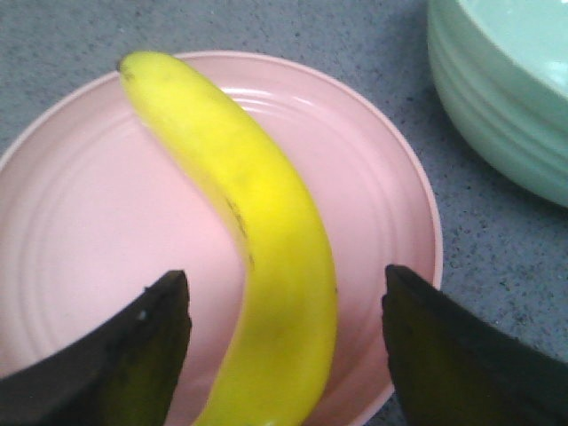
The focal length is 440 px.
When point 421,85 and point 101,316 are compared by distance to the camera, the closer is point 101,316.
Depth-wise, point 498,25 exceeds point 145,170 by 4.1 cm.
Seen from the camera, point 493,254 lies at a depth of 22.2 cm.
From the viewpoint of this photo, point 348,358 is 17.8 cm away.
The z-distance from the camera to point 310,297 is 15.9 cm.
The direct distance between point 348,358 and point 101,316 works out to 10.5 cm.
